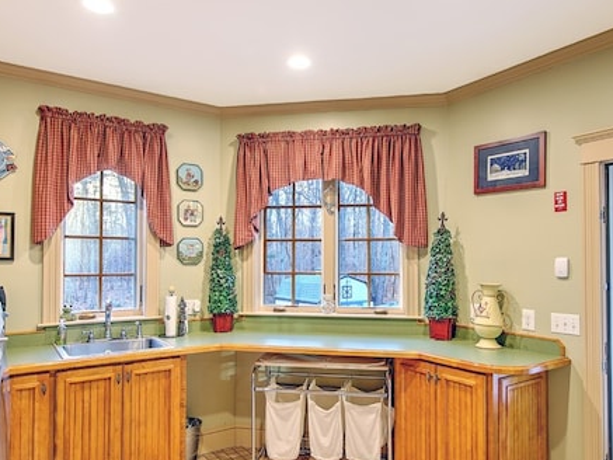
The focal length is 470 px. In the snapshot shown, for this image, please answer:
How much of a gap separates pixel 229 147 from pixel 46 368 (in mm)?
2081

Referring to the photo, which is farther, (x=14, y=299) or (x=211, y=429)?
(x=211, y=429)

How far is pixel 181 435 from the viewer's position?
2.93 metres

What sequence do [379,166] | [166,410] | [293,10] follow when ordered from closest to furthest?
[293,10]
[166,410]
[379,166]

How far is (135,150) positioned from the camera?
11.3ft

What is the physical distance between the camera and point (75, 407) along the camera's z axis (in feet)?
8.51

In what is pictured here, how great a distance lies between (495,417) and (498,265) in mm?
1022

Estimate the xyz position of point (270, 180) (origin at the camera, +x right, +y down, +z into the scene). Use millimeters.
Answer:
(-283, -384, 3709)

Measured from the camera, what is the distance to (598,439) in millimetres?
2571

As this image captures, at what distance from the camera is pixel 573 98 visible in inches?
110

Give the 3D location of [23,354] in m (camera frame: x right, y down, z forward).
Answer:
(-1.66, 0.73, 2.75)

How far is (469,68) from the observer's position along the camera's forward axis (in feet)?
10.1

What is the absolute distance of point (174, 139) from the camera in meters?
3.66

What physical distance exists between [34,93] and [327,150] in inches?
79.6

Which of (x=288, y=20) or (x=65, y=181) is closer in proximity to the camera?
(x=288, y=20)

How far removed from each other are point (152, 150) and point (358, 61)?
5.31 ft

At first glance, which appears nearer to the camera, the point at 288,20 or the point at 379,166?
the point at 288,20

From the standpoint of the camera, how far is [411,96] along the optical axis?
3540 mm

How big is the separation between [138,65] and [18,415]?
2.14 meters

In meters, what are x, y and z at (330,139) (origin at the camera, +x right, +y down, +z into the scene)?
(0.18, -0.69, 3.65)

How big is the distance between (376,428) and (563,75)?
96.9 inches

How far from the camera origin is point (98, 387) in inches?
105

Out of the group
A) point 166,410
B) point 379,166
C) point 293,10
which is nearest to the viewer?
point 293,10
